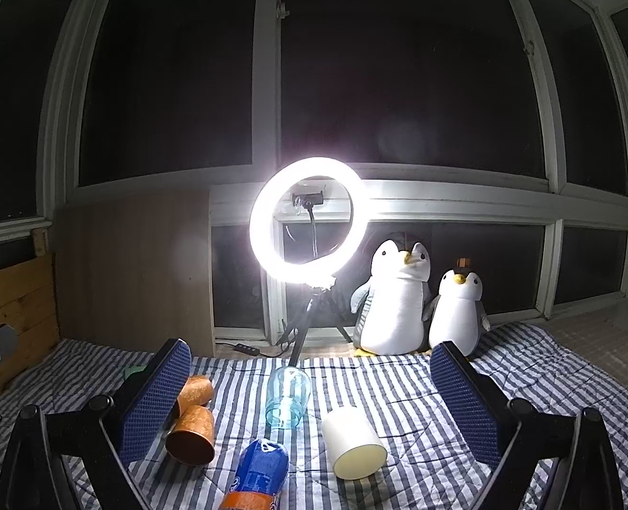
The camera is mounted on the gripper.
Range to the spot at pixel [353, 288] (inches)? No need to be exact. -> 31 inches
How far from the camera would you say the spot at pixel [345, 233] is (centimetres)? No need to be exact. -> 66 centimetres
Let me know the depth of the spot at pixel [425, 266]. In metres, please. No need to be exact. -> 0.67 metres
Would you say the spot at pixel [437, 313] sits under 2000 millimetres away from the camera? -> yes
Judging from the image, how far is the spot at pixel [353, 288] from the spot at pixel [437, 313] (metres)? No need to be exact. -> 0.24 metres
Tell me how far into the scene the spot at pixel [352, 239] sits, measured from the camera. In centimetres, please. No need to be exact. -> 65 centimetres
